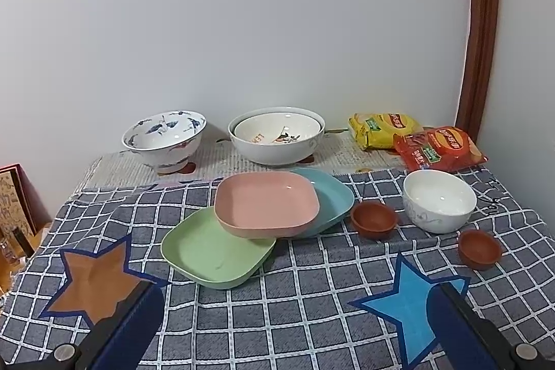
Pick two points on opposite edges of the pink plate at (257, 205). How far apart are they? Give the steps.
Real span ≈ 14.6 cm
Opposite edges: (215, 205), (318, 203)
Span in pixels = sqrt((318 - 215)^2 + (205 - 203)^2) = 103 px
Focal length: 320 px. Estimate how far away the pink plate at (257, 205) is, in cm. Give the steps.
Distance = focal length * real span / span in pixels = 320 * 14.6 / 103 = 45.4 cm
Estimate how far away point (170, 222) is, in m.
0.477
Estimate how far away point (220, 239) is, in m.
0.439
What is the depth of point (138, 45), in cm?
56.9
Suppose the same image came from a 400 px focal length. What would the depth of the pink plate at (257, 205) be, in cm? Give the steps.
Distance = focal length * real span / span in pixels = 400 * 14.6 / 103 = 56.7 cm
